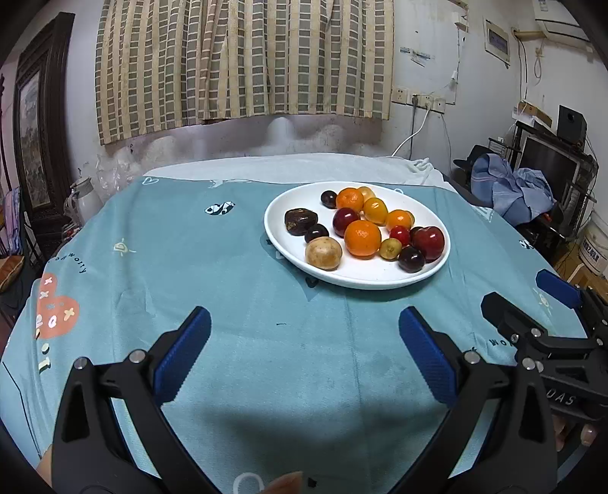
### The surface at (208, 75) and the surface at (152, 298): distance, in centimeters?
89 centimeters

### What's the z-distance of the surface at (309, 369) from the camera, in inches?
7 inches

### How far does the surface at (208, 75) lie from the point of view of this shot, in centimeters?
70 centimeters

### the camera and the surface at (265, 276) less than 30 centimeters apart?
Yes

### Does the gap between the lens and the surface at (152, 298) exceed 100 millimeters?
Yes

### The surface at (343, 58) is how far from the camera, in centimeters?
72 centimeters

